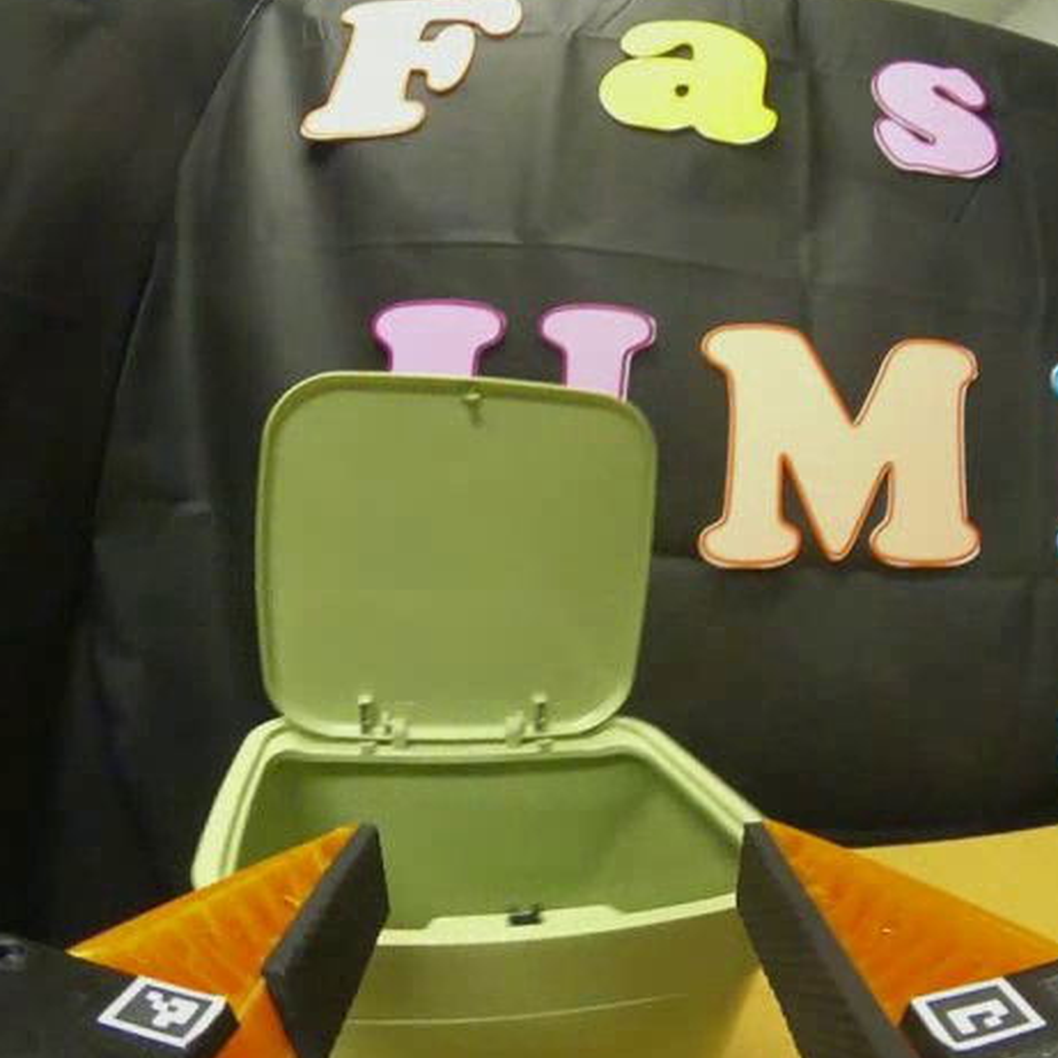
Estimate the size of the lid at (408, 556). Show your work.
Physical size ≈ 17.8 cm
Opposite edges: (259, 550), (646, 568)
Size in pixels = √((646 - 259)² + (568 - 550)²) = 387 px
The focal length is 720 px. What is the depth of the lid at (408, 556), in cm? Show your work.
Depth = focal length · physical size / size in pixels = 720 · 17.8 / 387 = 33.1 cm
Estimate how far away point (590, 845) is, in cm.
35.1
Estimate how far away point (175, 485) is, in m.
0.75
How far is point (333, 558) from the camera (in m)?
0.30
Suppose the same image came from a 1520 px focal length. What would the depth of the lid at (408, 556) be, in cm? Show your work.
Depth = focal length · physical size / size in pixels = 1520 · 17.8 / 387 = 69.9 cm
